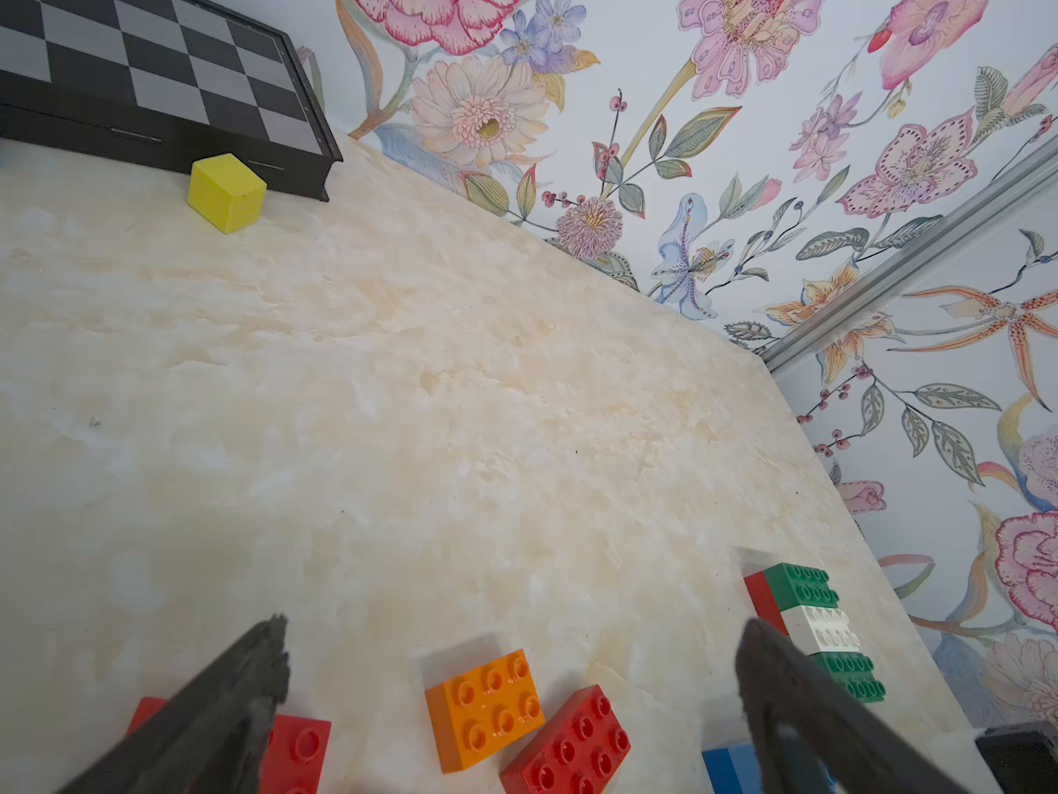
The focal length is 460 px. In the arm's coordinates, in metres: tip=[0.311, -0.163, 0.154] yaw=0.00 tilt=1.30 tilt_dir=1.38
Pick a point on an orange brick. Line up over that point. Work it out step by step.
Orange brick: pixel (485, 708)
Spot straight below the gripper: (325, 745)
Offset right in the image ≈ 0.068 m
Offset up in the image ≈ 0.019 m
Image right, in the arm's axes = (cos(yaw), sin(yaw)) = (cos(0.00), sin(0.00)) = (1.000, 0.000)
Image up, in the arm's axes = (-sin(yaw), cos(yaw)) = (0.000, 1.000)
Move = offset right * image right + offset up * image up = 0.068 * (1.000, 0.000) + 0.019 * (0.000, 1.000) = (0.068, 0.019) m
Goal = tip + move = (0.311, -0.163) + (0.068, 0.019) = (0.379, -0.144) m
Distance to move = sqrt(0.068^2 + 0.019^2) = 0.071 m
Lined up before the move (within 0.02 m)? 0.071 >= 0.02, so no
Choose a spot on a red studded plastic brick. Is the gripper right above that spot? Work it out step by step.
Red studded plastic brick: pixel (558, 777)
Spot straight below the gripper: (325, 745)
Offset right in the image ≈ 0.108 m
Offset up in the image ≈ -0.002 m
Image right, in the arm's axes = (cos(yaw), sin(yaw)) = (cos(0.00), sin(0.00)) = (1.000, 0.000)
Image up, in the arm's axes = (-sin(yaw), cos(yaw)) = (0.000, 1.000)
Move = offset right * image right + offset up * image up = 0.108 * (1.000, 0.000) + (-0.002) * (0.000, 1.000) = (0.108, -0.002) m
Goal = tip + move = (0.311, -0.163) + (0.108, -0.002) = (0.419, -0.165) m
Distance to move = sqrt(0.108^2 + (-0.002)^2) = 0.108 m
Lined up (within 0.02 m)? 0.108 >= 0.02, so no
